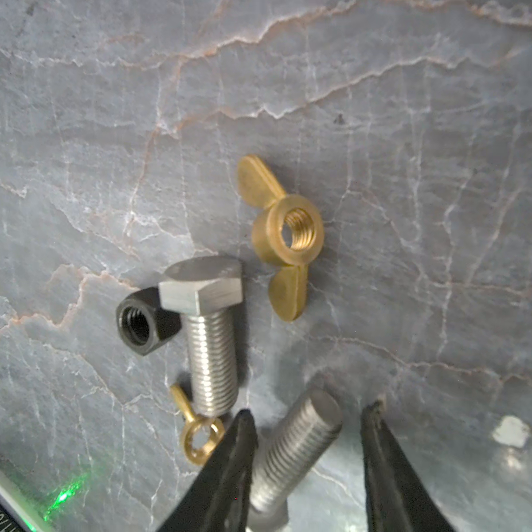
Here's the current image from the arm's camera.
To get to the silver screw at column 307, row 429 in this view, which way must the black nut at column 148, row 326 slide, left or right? right
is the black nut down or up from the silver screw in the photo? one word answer up
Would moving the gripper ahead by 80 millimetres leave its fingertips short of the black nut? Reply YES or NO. NO
